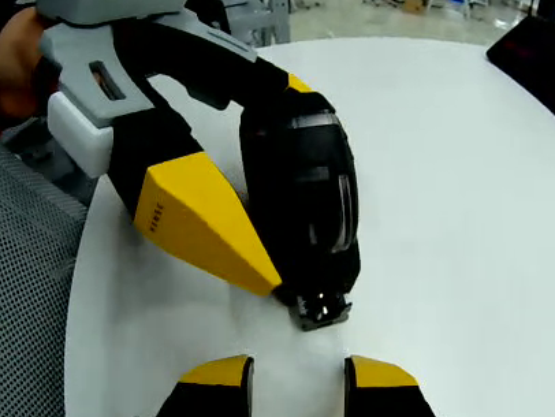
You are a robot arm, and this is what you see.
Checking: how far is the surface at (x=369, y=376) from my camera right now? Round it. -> About 3 inches.
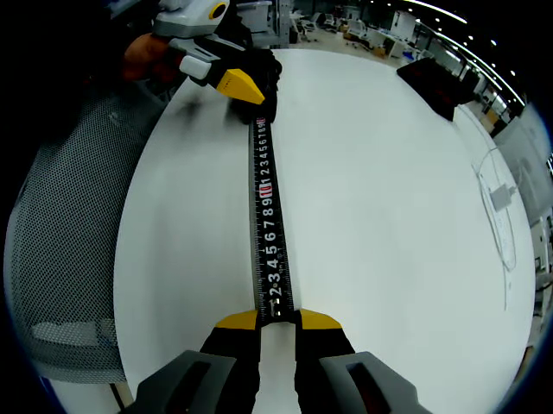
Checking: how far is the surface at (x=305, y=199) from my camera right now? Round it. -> About 6 inches.
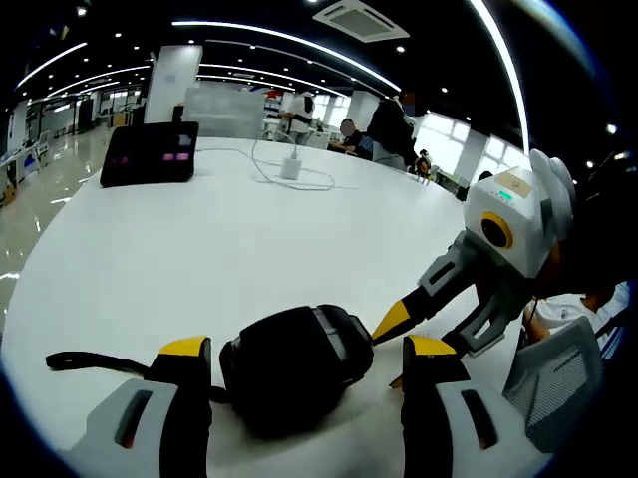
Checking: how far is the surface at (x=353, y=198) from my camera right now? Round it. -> About 21 inches.
